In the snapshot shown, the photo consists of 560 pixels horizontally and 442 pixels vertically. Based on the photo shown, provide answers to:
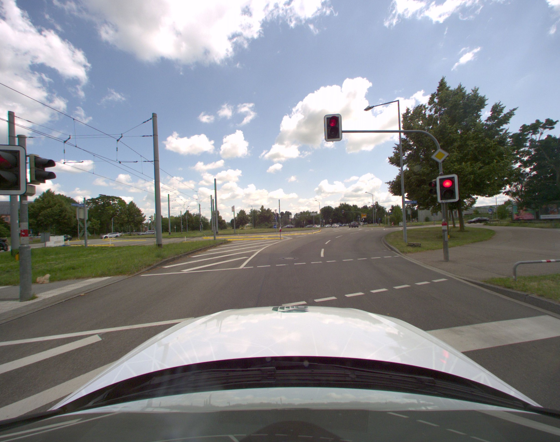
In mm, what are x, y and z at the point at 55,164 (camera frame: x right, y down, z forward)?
(-5044, -1248, 5138)

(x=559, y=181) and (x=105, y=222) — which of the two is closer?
(x=559, y=181)

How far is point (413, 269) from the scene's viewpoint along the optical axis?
23.0ft

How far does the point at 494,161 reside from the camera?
41.9 ft

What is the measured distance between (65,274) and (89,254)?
25.4ft

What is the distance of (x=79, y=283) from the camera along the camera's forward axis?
6.22 meters

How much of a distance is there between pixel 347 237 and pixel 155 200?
16.6 meters

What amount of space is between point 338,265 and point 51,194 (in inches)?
2883

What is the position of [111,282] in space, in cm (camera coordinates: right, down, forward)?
(-457, 166, 613)

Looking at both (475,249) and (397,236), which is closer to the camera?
(475,249)

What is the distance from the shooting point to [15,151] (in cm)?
468

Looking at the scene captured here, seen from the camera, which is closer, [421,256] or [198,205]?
[421,256]

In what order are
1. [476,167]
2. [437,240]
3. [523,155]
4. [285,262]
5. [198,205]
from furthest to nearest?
[198,205]
[523,155]
[437,240]
[476,167]
[285,262]

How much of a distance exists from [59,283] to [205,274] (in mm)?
3876

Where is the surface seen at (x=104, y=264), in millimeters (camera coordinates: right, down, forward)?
(-6548, 1592, 8407)

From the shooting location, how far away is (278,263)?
27.2 feet

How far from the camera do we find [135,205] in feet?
241

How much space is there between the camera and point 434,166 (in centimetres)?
1709

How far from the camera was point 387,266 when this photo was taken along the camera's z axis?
24.5 ft

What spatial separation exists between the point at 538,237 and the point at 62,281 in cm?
2471

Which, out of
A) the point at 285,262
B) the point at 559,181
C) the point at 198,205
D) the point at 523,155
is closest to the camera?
the point at 285,262

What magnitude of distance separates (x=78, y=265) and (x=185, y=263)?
14.6 feet

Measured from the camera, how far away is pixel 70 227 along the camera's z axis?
56847 millimetres
